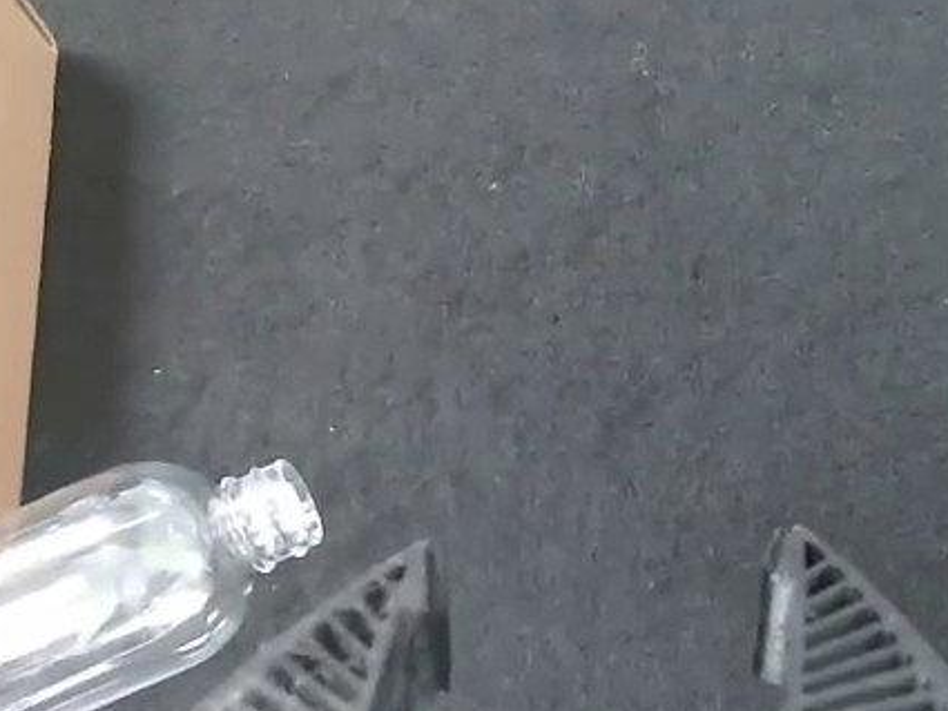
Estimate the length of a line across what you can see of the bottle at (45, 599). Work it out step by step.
Physical span ~ 4.2 cm
Endpoints: (8, 515), (93, 709)
Apparent span = sqrt((93 - 8)**2 + (709 - 515)**2) = 212 px
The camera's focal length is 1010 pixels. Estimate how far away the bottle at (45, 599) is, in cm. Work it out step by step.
Depth = focal length * physical span / apparent span = 1010 * 4.2 / 212 = 20.0 cm
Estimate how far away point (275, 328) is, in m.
0.247
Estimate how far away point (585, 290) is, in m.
0.235
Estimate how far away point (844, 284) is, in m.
0.225
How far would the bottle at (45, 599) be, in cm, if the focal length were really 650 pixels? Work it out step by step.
Depth = focal length * physical span / apparent span = 650 * 4.2 / 212 = 12.9 cm
